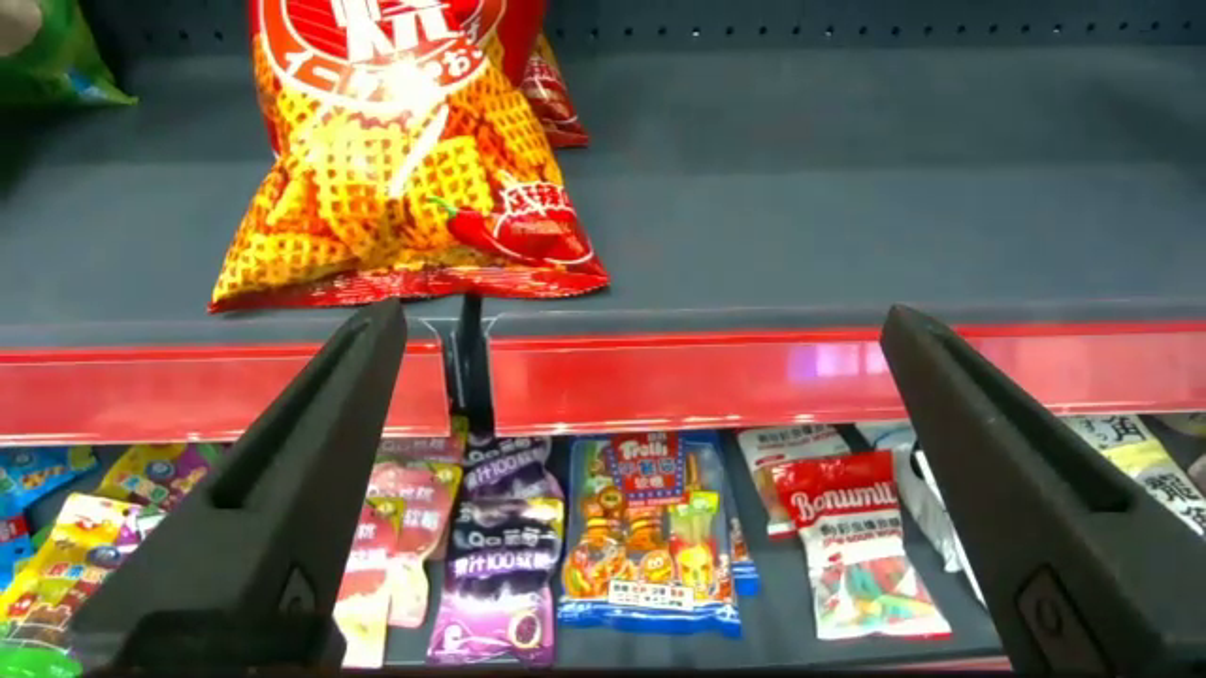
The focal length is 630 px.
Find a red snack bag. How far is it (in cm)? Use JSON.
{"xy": [839, 488], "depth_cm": 53.5}
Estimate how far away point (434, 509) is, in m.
0.52
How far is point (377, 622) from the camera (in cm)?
47.6
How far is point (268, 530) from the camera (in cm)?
7.3
